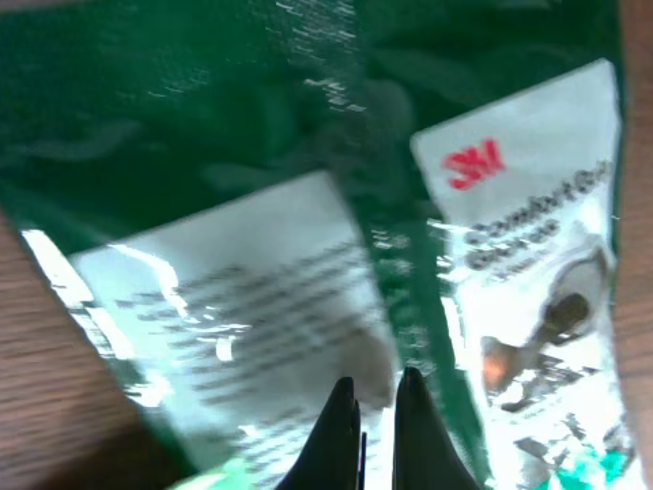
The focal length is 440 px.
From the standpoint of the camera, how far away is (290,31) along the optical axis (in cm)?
8.5

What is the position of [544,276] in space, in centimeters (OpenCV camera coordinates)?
(5.7, 0.8, 11.1)

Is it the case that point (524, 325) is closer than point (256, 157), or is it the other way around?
point (256, 157)

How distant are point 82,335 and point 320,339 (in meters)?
0.050

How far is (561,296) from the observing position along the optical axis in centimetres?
11.4

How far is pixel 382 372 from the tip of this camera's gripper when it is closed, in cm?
1.2

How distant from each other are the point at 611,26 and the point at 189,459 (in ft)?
0.482

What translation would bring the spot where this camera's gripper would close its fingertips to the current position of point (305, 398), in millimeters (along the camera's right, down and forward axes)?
(-12, 1, 6)

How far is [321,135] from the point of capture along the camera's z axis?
0.295 ft

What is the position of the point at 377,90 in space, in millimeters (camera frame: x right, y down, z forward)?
(11, -31, 89)

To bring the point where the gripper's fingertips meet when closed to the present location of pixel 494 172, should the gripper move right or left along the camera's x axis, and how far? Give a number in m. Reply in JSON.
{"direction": "right", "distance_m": 0.031}

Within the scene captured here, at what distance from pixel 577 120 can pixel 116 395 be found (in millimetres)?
126

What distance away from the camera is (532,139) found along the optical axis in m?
0.100

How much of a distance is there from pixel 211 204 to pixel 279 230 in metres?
0.014

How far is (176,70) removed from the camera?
82 mm

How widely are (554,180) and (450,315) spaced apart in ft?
0.138

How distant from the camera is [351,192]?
0.306ft

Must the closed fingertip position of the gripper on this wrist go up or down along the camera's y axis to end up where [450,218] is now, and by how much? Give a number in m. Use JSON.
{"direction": "up", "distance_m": 0.040}

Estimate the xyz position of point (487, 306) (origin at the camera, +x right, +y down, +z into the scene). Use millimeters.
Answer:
(41, 16, 108)

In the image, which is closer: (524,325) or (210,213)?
(210,213)

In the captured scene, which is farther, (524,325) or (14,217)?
(524,325)

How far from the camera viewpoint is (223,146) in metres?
0.086

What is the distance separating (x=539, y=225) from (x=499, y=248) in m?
0.013

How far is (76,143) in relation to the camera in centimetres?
8.1

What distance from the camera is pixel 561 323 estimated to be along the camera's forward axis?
0.117 meters
